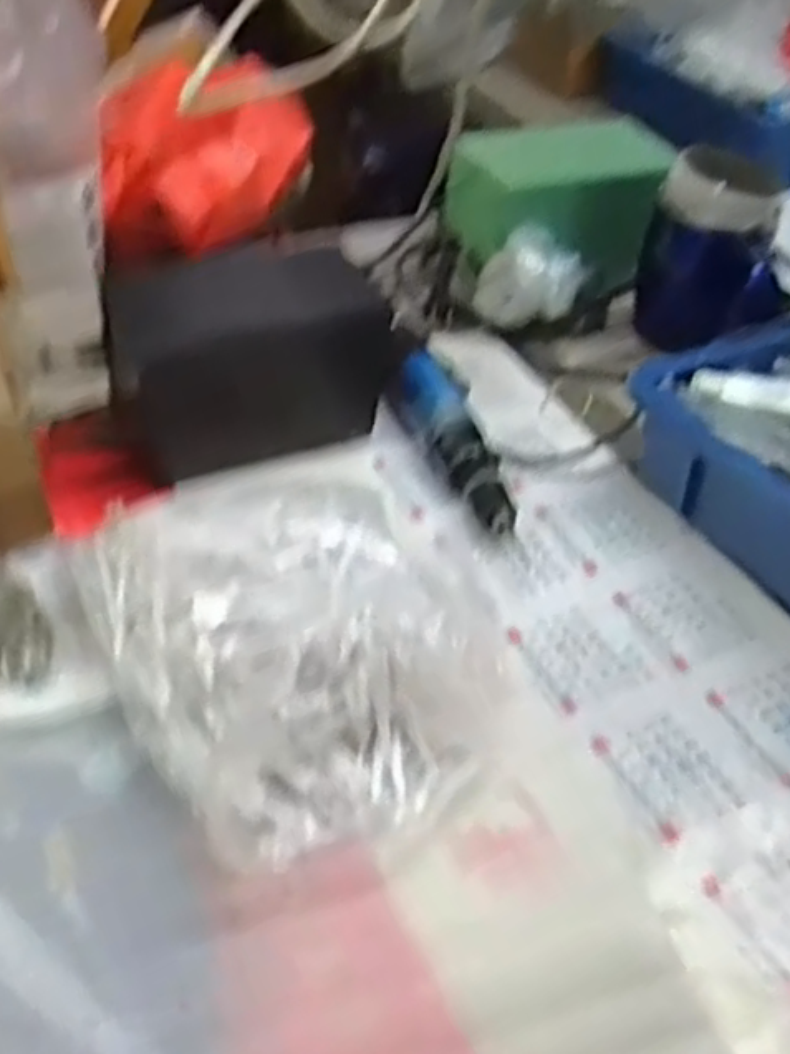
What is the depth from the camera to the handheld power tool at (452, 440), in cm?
66.9
